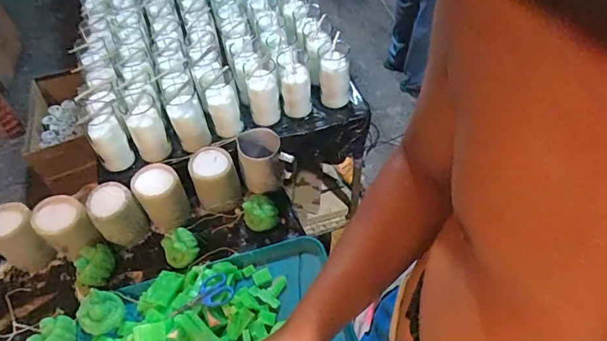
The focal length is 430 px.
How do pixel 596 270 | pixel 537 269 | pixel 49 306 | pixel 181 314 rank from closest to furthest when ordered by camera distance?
1. pixel 596 270
2. pixel 537 269
3. pixel 181 314
4. pixel 49 306

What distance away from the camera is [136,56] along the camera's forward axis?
913mm

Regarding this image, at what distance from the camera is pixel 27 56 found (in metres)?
2.197

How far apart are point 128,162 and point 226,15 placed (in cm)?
41.6

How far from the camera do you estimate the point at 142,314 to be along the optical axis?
74.0 cm

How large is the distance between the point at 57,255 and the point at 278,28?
652mm

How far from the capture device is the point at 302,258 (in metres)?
0.794

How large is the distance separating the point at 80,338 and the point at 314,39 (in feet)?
2.353

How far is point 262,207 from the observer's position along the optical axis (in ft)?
2.665

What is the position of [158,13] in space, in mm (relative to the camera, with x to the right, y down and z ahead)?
(-338, -368, 1022)

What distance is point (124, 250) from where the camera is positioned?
822mm

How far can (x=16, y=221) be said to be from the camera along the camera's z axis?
0.739 metres

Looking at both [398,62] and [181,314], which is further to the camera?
[398,62]

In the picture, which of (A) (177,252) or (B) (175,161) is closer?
(A) (177,252)

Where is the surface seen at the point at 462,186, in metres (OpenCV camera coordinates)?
(0.110, 0.011, 0.300)

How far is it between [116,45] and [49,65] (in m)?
1.733

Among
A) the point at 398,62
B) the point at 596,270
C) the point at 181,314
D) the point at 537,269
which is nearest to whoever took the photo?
the point at 596,270

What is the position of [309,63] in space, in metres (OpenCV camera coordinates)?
(0.013, -0.222, 0.908)

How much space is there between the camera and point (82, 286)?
2.468 ft

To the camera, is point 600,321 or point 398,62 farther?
point 398,62

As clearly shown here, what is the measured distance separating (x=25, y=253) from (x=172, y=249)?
260 millimetres

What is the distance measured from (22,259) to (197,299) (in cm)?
33.6

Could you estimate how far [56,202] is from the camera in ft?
2.466
